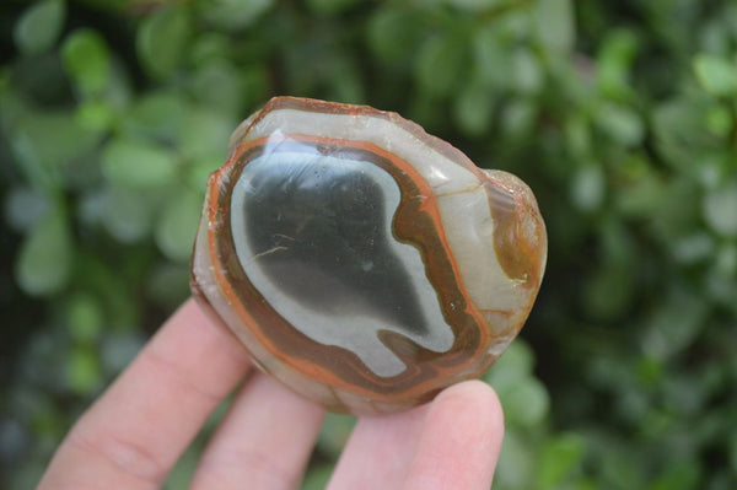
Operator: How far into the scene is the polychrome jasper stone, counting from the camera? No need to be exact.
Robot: 238 millimeters
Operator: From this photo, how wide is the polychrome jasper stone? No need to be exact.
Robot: 63 millimeters
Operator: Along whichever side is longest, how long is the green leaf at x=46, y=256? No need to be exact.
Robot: 24 millimeters
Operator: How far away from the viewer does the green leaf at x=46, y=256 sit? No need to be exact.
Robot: 294 millimeters
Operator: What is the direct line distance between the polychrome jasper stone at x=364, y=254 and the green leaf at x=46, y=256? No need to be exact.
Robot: 101 millimeters
